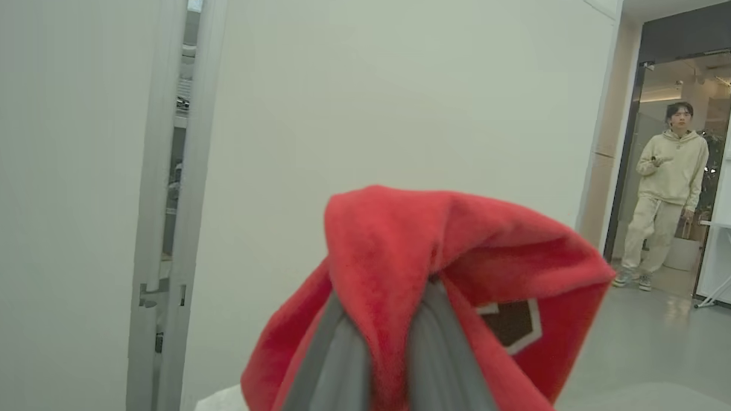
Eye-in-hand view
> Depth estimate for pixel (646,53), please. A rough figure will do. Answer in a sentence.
From where the picture was taken, pixel (646,53) is about 3.16 meters away.
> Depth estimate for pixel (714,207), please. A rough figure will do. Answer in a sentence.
From where the picture was taken, pixel (714,207) is about 2.58 meters away.
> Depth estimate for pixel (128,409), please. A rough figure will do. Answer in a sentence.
From where the picture was taken, pixel (128,409) is about 0.56 meters away.
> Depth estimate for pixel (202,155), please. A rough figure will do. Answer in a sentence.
From where the picture was taken, pixel (202,155) is about 0.55 meters away.
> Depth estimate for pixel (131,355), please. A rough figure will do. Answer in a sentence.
From where the picture was taken, pixel (131,355) is about 0.55 meters away.
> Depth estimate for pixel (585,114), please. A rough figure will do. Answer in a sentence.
From where the picture was taken, pixel (585,114) is about 0.90 meters away.
